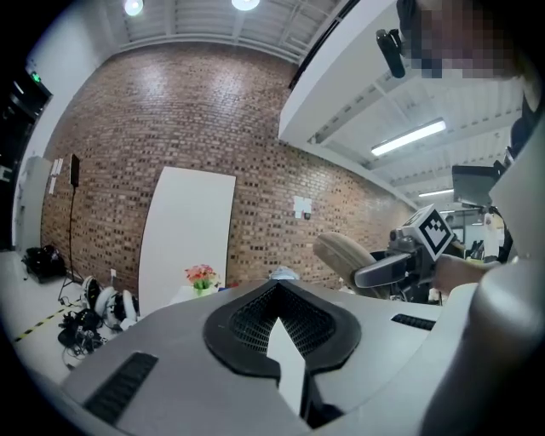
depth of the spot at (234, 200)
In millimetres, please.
1480 millimetres.

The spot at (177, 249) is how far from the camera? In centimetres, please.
105.1 centimetres.

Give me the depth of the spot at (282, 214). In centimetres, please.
167.5 centimetres.

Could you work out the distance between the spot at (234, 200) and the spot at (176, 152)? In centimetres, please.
95.6 centimetres.

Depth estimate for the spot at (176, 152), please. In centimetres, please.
125.0 centimetres.

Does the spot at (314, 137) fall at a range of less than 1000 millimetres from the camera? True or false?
False.

